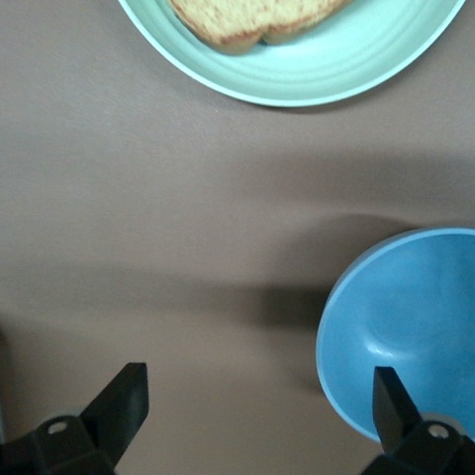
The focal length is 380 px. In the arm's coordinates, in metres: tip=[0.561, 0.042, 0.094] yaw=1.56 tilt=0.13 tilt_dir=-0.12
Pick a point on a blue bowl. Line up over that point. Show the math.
Blue bowl: at (450, 322)
Going straight down, the gripper lands at: (271, 301)
Offset right in the picture ≈ 0.121 m
Offset up in the picture ≈ -0.015 m
Picture right, in the arm's axes = (cos(yaw), sin(yaw)) = (cos(1.56), sin(1.56)) = (0.011, 1.000)
Picture up, in the arm's axes = (-sin(yaw), cos(yaw)) = (-1.000, 0.011)
Move = offset right × picture right + offset up × picture up = 0.121 × (0.011, 1.000) + (-0.015) × (-1.000, 0.011) = (0.016, 0.121) m
New position = tip + move = (0.561, 0.042) + (0.016, 0.121) = (0.577, 0.163) m
Distance to move = √(0.016² + 0.121²) = 0.122 m
Already lined up (within 0.02 m)? 0.122 ≥ 0.02, so no
